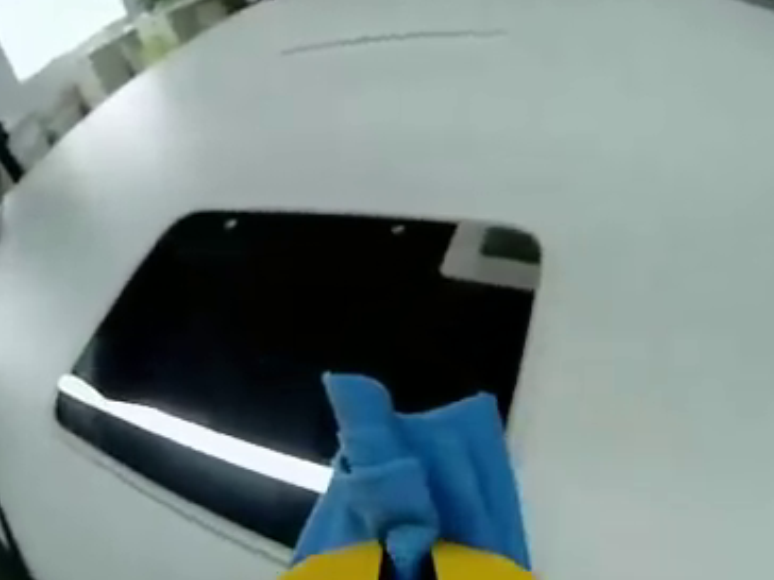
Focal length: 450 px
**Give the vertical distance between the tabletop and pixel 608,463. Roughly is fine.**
Its height is 0 inches.

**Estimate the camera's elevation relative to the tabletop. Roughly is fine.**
It's 6 inches up.

